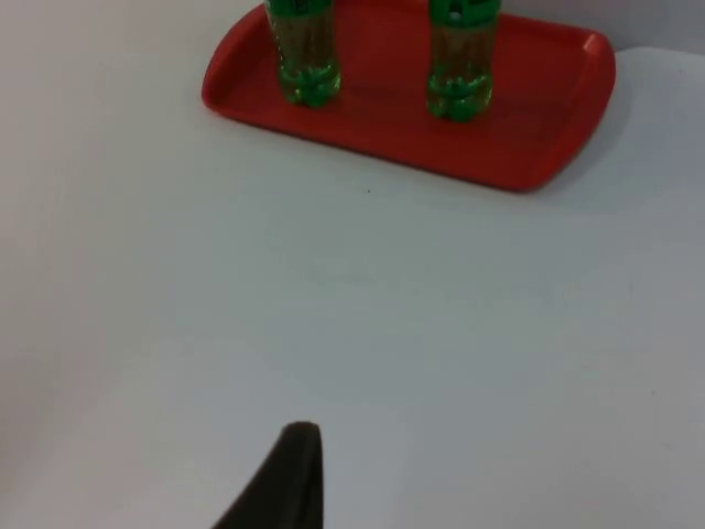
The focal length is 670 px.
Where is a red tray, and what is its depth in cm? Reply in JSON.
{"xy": [554, 71], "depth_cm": 67.2}
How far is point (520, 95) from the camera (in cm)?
65.0
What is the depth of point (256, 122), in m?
0.644
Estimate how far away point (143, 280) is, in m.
0.528
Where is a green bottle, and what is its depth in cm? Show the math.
Position in the image: (464, 24)
Opposite edges: (431, 59), (490, 60)
Size in the image = √((490 - 431)² + (60 - 59)²) = 59 px
Actual size ≈ 5.1 cm
Distance from the camera = focal length · actual size / size in the image = 670 · 5.1 / 59 = 57.9 cm
